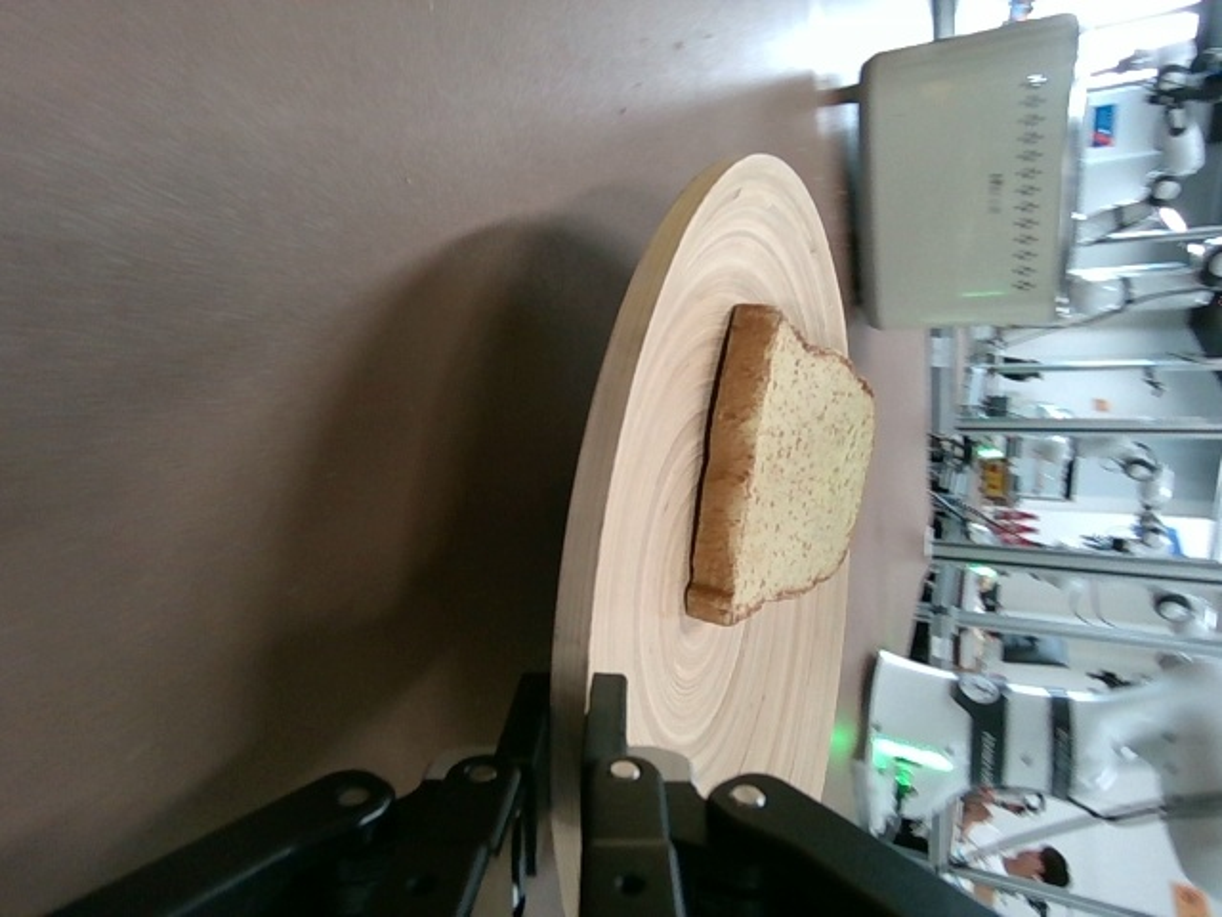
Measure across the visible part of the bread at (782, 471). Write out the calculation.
True size ≈ 10.5 cm
Edge pixels: (760, 607), (805, 339)
Size in pixels = √((805 − 760)² + (607 − 339)²) = 272 px
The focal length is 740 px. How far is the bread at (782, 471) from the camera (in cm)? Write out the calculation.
Distance from the camera = focal length × true size / size in pixels = 740 × 10.5 / 272 = 28.6 cm
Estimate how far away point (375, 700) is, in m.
0.18
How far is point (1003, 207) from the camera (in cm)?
61.8
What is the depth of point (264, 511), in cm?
15.6
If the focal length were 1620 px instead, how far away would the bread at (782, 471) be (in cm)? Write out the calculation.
Distance from the camera = focal length × true size / size in pixels = 1620 × 10.5 / 272 = 62.5 cm
